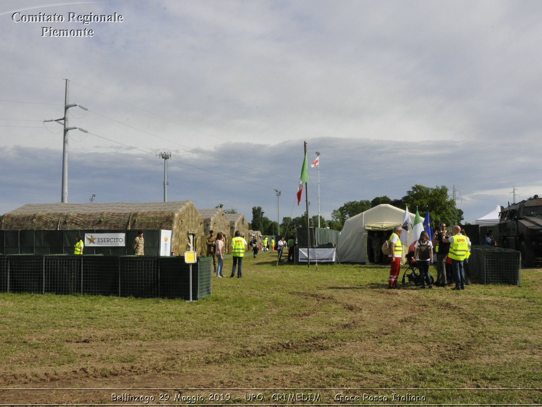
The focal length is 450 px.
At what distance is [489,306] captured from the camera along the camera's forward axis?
1032 cm

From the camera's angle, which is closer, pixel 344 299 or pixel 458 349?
pixel 458 349

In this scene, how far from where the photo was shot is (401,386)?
198 inches

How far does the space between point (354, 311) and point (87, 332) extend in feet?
18.1

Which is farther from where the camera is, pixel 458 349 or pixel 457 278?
pixel 457 278

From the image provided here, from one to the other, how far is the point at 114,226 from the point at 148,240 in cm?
475

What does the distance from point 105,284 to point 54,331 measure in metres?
4.06

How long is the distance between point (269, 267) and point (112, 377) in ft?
61.6

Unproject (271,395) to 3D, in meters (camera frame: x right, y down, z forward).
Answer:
(0.00, 2.05, 4.77)

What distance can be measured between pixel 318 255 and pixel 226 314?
54.1 feet

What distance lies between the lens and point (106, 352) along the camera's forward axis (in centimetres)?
659

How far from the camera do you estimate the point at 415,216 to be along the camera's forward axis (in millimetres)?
20548

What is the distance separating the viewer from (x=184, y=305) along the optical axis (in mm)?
10623

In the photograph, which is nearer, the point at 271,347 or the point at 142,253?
the point at 271,347

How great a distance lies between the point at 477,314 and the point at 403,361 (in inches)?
166

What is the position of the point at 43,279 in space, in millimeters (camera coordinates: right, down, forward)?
(-6309, 2109, 12360)

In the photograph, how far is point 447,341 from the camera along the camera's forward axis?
712 cm

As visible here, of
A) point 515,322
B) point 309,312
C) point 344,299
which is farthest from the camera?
point 344,299

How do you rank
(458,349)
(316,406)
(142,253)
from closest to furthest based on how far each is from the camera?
(316,406)
(458,349)
(142,253)

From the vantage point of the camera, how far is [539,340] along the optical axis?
23.1ft

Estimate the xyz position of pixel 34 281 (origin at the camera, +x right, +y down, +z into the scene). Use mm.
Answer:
(-6568, 2163, 12429)

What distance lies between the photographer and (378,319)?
30.0 feet

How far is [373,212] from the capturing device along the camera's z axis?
2618 centimetres
